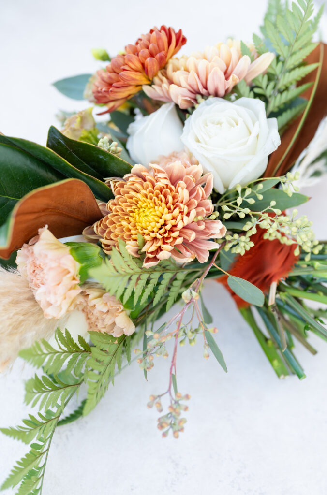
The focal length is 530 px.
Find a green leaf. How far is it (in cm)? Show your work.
Location: (87, 156)
Opposite edges: (48, 138), (127, 173)
Size in pixels = √((127 − 48)² + (173 − 138)²) = 86 px
Actual size ≈ 5.7 cm
Depth = focal length × actual size / size in pixels = 530 × 5.7 / 86 = 35.1 cm
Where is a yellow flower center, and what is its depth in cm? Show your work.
Location: (146, 214)
Opposite edges: (141, 233), (151, 194)
Size in pixels = √((151 − 141)² + (233 − 194)²) = 40 px
Actual size ≈ 2.5 cm
Depth = focal length × actual size / size in pixels = 530 × 2.5 / 40 = 33.1 cm
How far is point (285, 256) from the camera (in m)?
0.406
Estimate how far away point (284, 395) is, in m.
0.435
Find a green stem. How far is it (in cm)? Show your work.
Location: (265, 344)
Opposite edges: (243, 308), (285, 376)
Size in pixels = √((285 − 243)² + (376 − 308)²) = 80 px
Actual size ≈ 6.7 cm
Depth = focal length × actual size / size in pixels = 530 × 6.7 / 80 = 44.4 cm
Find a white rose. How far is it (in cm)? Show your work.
Location: (231, 140)
Opposite edges: (189, 117), (267, 160)
Size in pixels = √((267 − 189)² + (160 − 117)²) = 89 px
Actual size ≈ 6.1 cm
Depth = focal length × actual size / size in pixels = 530 × 6.1 / 89 = 36.3 cm
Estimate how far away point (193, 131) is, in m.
0.366
